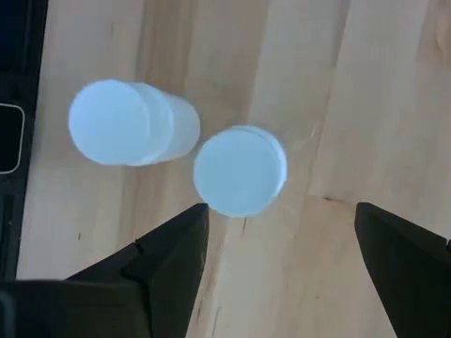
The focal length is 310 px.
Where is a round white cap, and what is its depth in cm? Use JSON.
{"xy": [240, 170], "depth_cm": 12.4}
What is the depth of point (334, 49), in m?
0.18
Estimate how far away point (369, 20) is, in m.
0.18
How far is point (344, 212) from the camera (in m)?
0.19
